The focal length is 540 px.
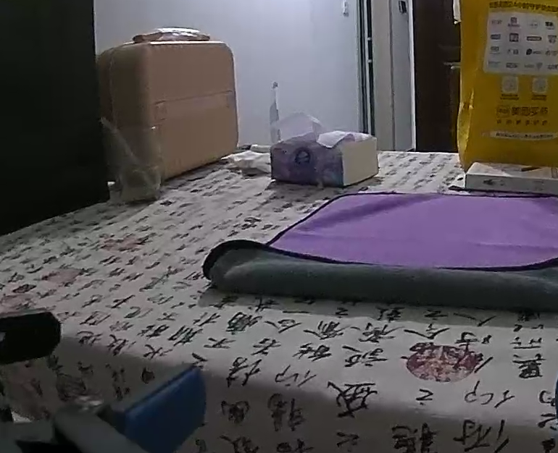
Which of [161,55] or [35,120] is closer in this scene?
[35,120]

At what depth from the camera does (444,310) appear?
0.361 m

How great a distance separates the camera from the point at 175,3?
135.31 inches

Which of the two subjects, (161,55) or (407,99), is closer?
(161,55)

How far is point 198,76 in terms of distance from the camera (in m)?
0.936

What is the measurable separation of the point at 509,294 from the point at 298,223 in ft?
0.912

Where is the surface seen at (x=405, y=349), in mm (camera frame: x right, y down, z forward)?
(76, 75, 315)

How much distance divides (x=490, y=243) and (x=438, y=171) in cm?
37.7

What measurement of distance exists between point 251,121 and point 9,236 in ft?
9.251

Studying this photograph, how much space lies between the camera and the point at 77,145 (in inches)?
29.58

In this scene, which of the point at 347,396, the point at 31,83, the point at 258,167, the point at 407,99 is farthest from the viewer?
the point at 407,99

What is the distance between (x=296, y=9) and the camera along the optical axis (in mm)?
3090

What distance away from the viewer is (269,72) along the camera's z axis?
10.696ft

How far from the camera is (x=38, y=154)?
705 mm

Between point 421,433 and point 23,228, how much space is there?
629 millimetres

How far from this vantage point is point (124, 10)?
11.963 ft

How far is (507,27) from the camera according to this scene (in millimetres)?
691

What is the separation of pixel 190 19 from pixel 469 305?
3.462 meters

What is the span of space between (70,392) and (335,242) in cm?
27.8

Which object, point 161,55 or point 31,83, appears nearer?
point 31,83

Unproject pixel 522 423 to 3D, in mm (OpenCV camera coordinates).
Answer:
(115, 97, 230)

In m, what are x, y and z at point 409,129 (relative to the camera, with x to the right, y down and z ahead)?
(1.229, -0.931, 4.987)

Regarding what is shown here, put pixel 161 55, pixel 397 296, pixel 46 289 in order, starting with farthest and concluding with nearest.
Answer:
1. pixel 161 55
2. pixel 46 289
3. pixel 397 296
